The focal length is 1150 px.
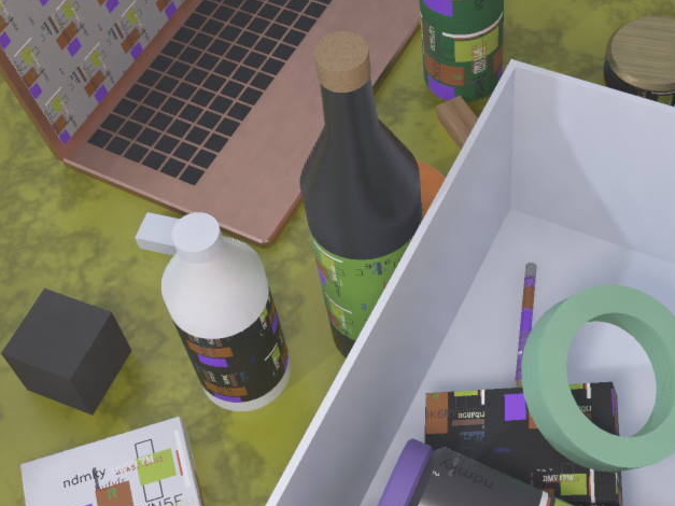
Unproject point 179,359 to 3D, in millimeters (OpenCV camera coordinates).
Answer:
(-121, 81, 883)

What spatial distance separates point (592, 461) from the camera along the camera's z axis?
67.7 cm

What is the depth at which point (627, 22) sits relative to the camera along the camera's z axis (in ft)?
3.370

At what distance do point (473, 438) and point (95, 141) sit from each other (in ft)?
1.468

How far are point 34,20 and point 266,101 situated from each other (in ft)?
0.664

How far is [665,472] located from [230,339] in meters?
0.312

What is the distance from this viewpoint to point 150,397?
86.7 centimetres

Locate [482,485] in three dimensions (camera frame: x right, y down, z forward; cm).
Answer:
(7.8, 12.5, 61.8)

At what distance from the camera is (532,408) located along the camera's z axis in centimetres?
68.8

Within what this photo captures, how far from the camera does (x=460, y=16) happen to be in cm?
90.3

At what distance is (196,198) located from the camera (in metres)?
0.951

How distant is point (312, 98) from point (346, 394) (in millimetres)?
387

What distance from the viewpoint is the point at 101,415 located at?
86.3 centimetres

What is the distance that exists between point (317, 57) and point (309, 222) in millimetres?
138

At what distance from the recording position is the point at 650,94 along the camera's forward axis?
0.945 metres

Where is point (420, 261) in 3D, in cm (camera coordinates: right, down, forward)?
(5.3, 0.5, 73.1)

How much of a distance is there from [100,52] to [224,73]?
0.354 ft

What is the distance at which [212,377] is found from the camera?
81.3 cm
